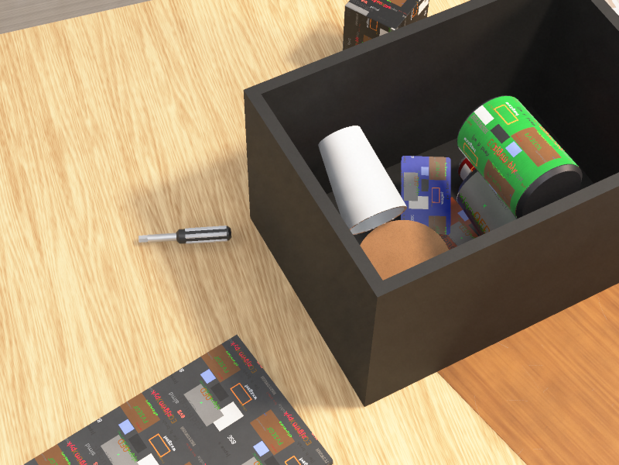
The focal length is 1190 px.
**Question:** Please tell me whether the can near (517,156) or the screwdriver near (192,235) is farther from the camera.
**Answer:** The screwdriver.

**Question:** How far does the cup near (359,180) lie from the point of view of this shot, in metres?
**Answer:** About 1.17m.

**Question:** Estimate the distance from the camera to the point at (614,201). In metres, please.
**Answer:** About 1.11m.

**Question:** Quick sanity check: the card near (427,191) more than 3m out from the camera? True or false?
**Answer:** False.

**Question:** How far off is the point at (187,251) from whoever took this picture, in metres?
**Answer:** About 1.30m.

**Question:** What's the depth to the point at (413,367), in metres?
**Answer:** About 1.19m.

